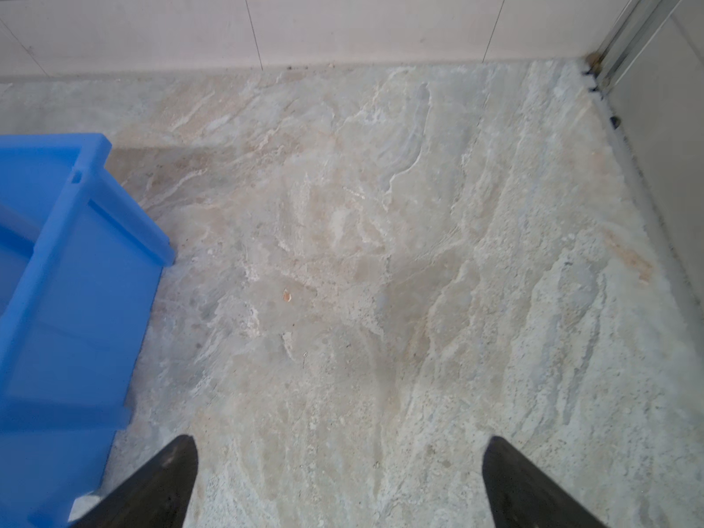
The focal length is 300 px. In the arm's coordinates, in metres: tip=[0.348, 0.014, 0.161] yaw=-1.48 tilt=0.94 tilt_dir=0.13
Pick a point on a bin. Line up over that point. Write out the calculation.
Bin: at (78, 256)
Going straight down, the gripper lands at: (352, 437)
Offset right in the picture ≈ -0.184 m
Offset up in the picture ≈ 0.102 m
Picture right, in the arm's axes = (cos(yaw), sin(yaw)) = (cos(-1.48), sin(-1.48)) = (0.091, -0.996)
Picture up, in the arm's axes = (-sin(yaw), cos(yaw)) = (0.996, 0.091)
Move = offset right * picture right + offset up * picture up = -0.184 * (0.091, -0.996) + 0.102 * (0.996, 0.091) = (0.085, 0.193) m
Target = tip + move = (0.348, 0.014) + (0.085, 0.193) = (0.433, 0.207) m
Distance to move = sqrt(0.085^2 + 0.193^2) = 0.211 m
Lined up before the move (within 0.02 m)? 0.211 >= 0.02, so no
